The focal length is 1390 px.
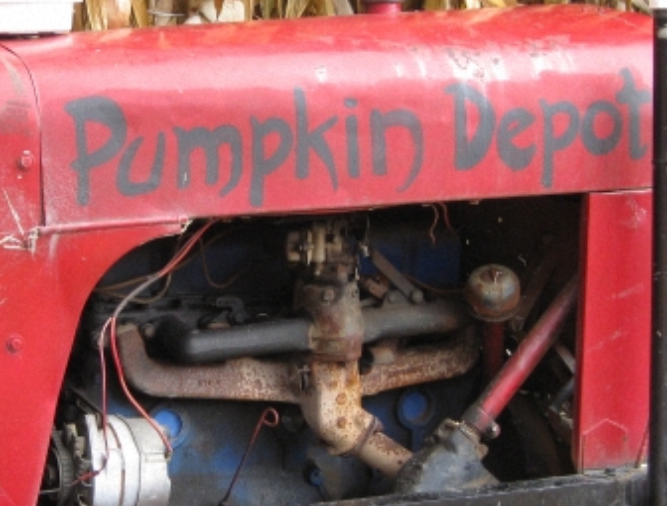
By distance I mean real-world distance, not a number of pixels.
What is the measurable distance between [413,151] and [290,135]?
0.21m

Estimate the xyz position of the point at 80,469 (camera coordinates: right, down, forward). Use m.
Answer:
(-0.42, 0.36, 2.28)

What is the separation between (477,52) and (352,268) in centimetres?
44

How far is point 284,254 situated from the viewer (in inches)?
101

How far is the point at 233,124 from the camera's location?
7.24 ft

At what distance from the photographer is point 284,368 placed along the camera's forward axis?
2.50m

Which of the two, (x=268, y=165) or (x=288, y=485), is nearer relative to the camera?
(x=268, y=165)

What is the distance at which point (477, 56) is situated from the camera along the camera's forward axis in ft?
7.68

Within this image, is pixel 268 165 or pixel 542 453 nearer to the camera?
pixel 268 165

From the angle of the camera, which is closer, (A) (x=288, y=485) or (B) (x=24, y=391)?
(B) (x=24, y=391)

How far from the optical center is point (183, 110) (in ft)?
7.17

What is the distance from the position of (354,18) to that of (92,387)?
0.82 meters

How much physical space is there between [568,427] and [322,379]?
47cm

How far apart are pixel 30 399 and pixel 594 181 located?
39.7 inches

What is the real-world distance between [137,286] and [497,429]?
0.69 m

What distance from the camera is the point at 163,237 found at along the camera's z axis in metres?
2.38

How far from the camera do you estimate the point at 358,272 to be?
8.35 feet

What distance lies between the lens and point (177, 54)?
2228mm

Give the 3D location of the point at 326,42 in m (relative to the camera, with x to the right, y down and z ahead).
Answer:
(-0.01, -0.35, 2.31)

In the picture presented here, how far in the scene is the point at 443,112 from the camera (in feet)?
7.54

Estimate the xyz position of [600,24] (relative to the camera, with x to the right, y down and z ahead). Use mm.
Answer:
(471, -402, 2470)
